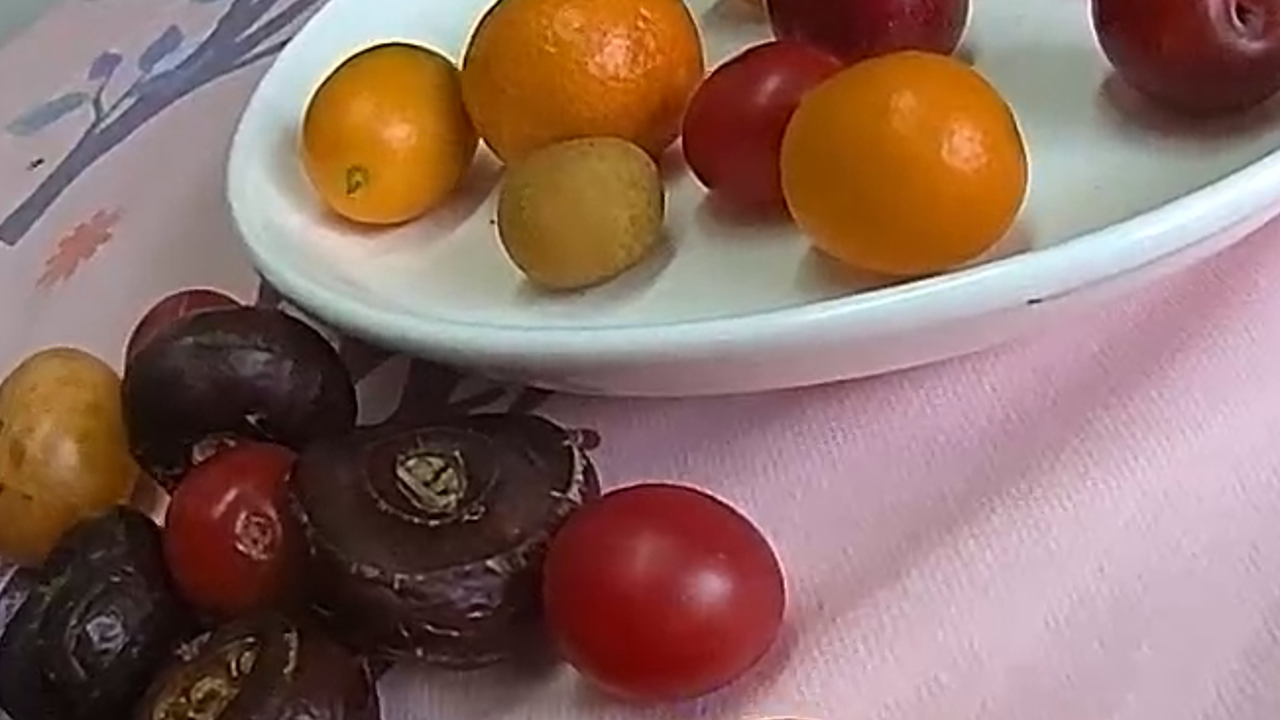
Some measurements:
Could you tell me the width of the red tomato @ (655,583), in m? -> That'd be about 0.031 meters.
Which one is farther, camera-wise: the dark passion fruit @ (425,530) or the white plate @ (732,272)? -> The white plate.
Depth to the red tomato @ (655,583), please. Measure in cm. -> 14.7 centimeters, roughly.
